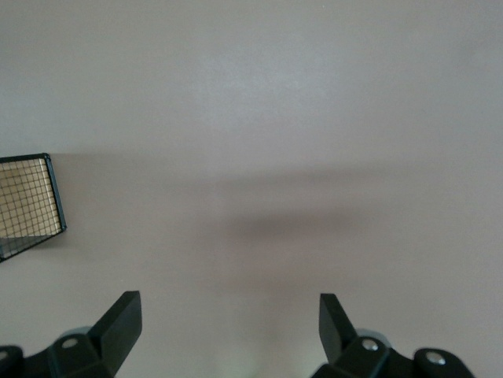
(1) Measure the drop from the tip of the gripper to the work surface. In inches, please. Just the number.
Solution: 16.0
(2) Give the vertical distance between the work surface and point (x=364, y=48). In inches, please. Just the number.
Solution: 0.0
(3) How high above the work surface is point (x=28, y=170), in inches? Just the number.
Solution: 1.9
